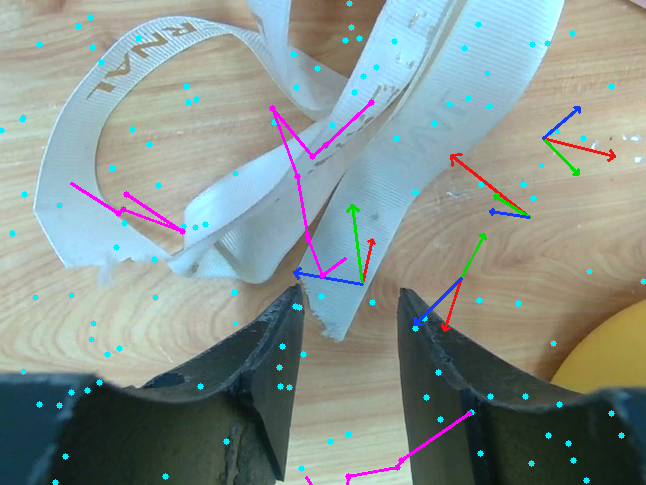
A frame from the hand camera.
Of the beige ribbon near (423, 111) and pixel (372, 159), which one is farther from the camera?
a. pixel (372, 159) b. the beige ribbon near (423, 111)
a.
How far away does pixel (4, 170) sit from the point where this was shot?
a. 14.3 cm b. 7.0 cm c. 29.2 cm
a.
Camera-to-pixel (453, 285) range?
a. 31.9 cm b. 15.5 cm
b.
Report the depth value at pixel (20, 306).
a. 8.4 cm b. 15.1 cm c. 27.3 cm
b.
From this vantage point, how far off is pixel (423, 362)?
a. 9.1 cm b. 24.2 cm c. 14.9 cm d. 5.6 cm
a.
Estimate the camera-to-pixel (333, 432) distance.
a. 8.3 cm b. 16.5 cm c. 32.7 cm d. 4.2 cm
b.
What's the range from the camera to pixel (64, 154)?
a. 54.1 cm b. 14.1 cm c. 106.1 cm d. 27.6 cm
b.
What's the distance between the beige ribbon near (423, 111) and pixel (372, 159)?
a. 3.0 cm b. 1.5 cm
a.
